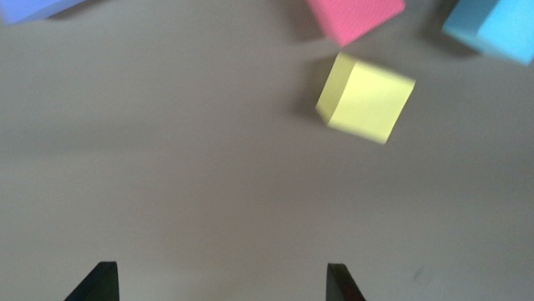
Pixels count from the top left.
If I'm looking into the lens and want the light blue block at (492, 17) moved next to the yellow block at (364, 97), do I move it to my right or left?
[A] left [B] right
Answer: [B] right
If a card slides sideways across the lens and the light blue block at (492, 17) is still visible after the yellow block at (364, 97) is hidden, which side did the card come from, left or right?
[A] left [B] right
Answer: [A] left
